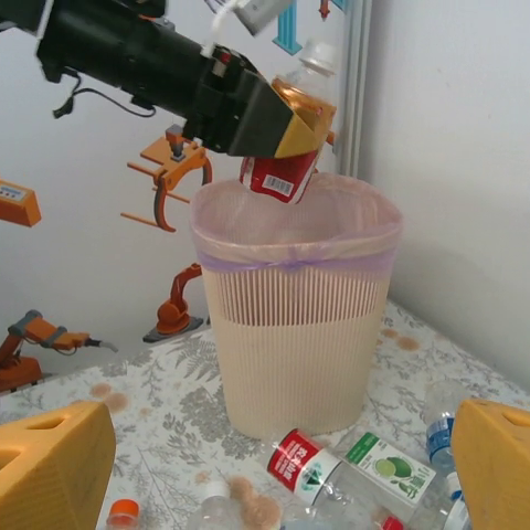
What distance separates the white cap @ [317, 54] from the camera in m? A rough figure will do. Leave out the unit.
0.34
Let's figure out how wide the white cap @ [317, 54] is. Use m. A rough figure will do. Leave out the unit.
0.03
